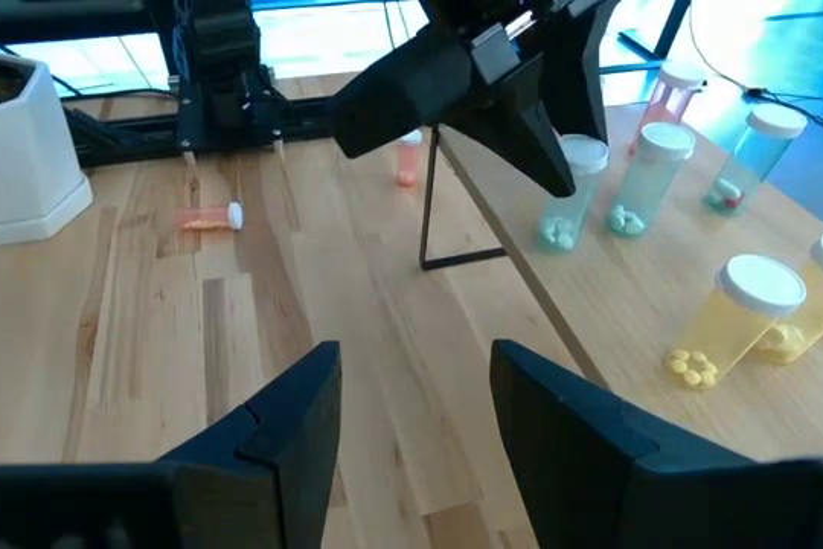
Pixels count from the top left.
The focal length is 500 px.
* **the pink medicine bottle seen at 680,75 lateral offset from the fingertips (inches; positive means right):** 7.1
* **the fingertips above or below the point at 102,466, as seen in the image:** above
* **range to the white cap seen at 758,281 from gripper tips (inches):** 6.0
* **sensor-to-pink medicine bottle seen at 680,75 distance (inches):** 12.2
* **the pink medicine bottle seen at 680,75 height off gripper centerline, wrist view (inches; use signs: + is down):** -2.6
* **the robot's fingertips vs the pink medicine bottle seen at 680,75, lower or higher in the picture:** lower
